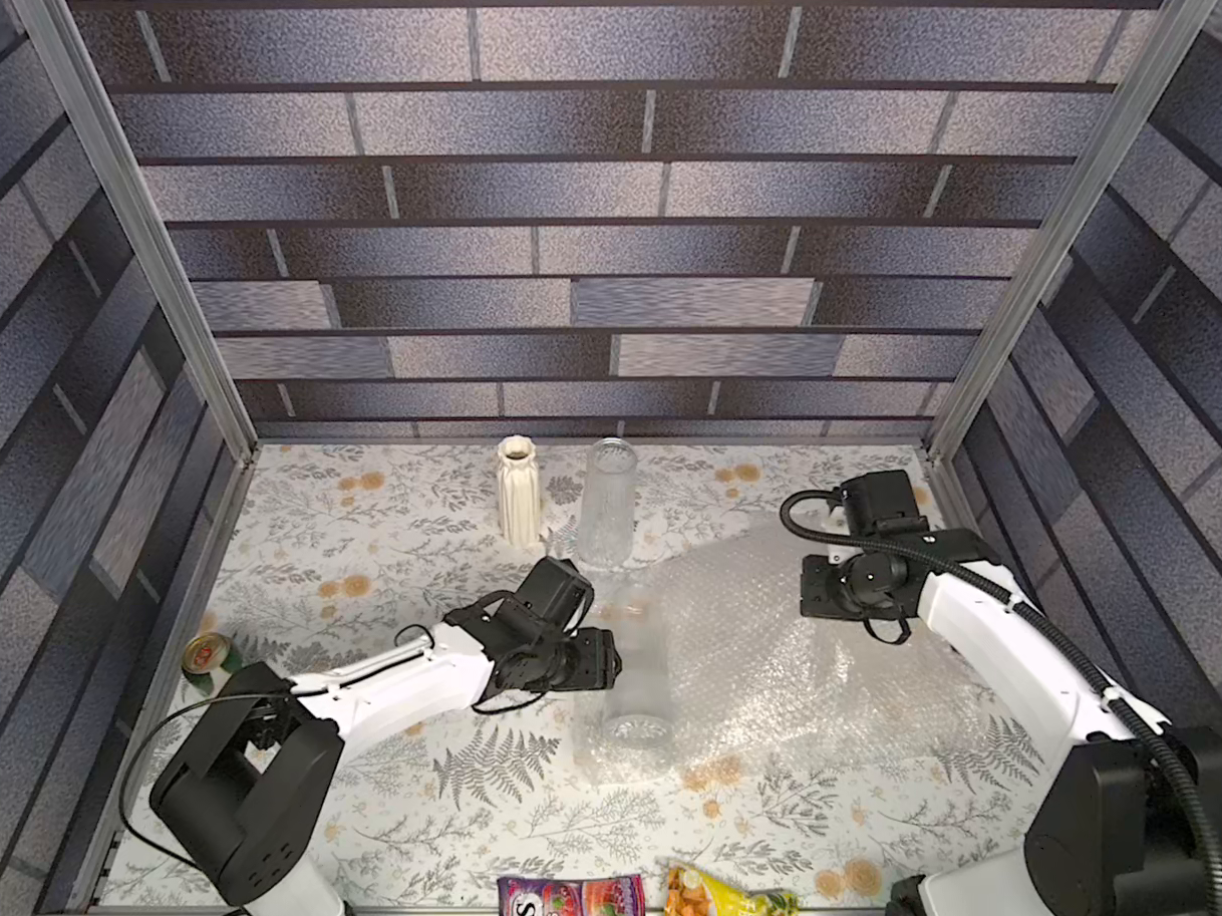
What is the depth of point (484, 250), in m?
1.01
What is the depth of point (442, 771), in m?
0.89
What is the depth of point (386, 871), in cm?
81.8
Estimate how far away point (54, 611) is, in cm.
80.2
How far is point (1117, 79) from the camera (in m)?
0.83
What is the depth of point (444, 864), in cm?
81.8
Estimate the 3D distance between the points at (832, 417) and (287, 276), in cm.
90.0
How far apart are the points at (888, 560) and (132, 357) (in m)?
0.95
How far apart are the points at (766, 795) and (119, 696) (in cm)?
81.5
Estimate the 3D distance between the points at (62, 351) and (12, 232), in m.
0.13
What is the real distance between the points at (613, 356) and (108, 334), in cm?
69.4
